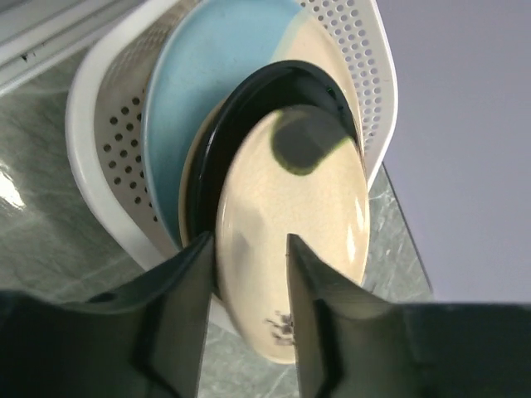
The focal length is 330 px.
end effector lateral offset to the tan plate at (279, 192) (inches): 0.5 right
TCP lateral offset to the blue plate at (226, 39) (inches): 0.7 left
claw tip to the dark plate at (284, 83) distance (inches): 3.5
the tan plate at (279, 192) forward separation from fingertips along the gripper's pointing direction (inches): 1.3
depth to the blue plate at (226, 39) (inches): 7.6
